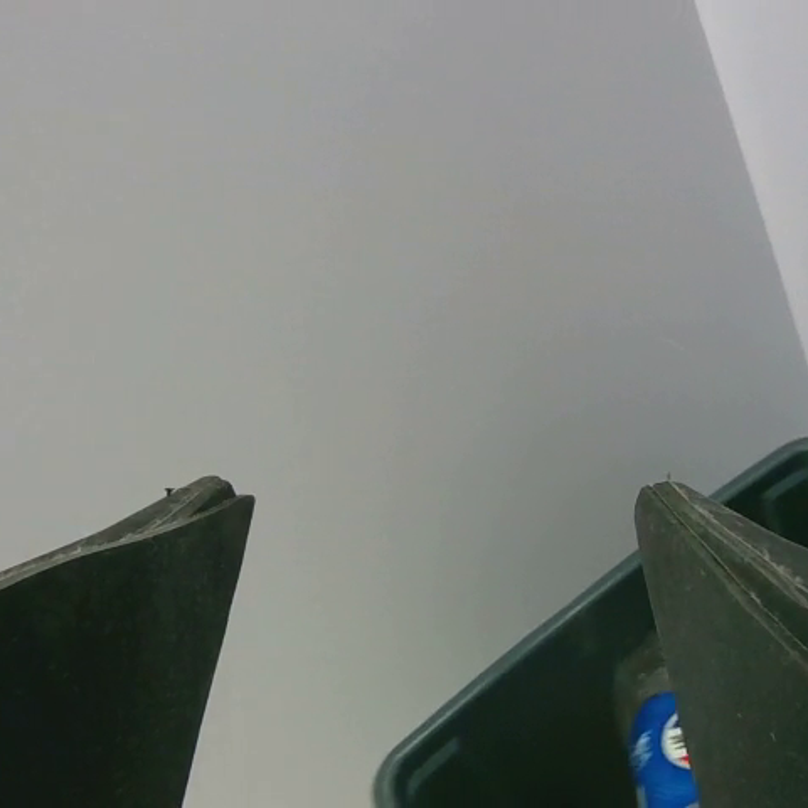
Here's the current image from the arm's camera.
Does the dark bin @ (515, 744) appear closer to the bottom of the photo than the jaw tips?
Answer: yes
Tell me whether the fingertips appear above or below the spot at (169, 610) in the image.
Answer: above
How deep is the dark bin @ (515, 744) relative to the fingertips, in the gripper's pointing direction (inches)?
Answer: 1.2 inches
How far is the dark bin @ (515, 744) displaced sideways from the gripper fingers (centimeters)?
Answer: 3.6 centimeters to the right
